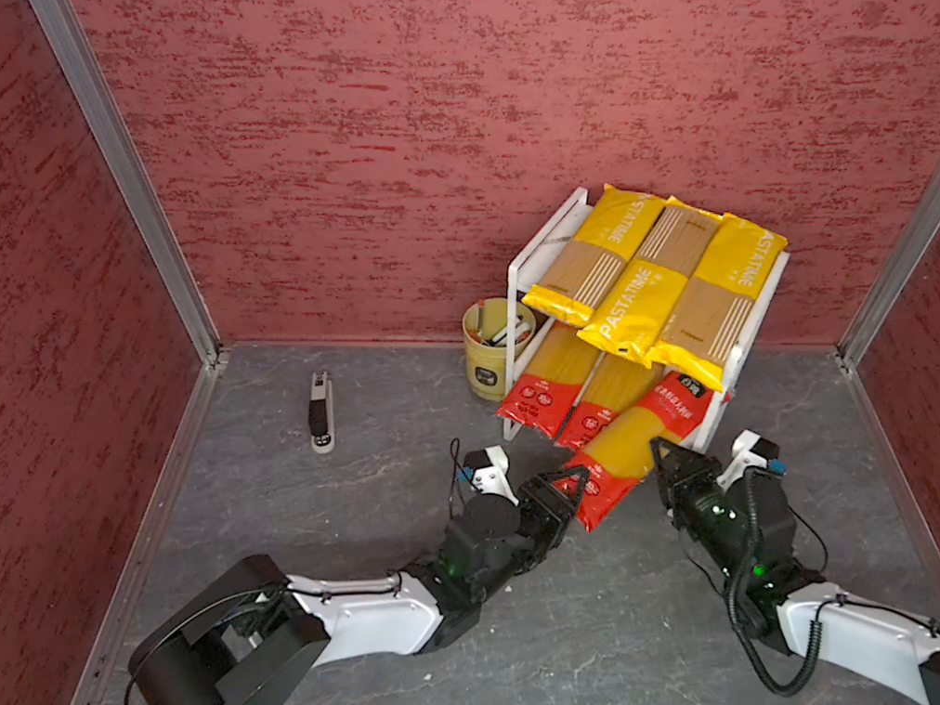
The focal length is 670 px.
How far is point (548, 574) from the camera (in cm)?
95.2
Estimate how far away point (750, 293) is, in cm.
79.9
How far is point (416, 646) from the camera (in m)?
0.64
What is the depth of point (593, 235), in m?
0.87
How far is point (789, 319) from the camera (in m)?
1.22
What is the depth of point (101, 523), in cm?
94.7
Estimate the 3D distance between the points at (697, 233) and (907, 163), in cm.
38.4
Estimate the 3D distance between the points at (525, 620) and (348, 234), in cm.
65.1
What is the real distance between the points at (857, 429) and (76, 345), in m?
1.19
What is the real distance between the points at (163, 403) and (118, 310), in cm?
19.3
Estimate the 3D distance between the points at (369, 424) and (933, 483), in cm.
90.3
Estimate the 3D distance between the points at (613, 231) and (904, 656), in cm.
57.5
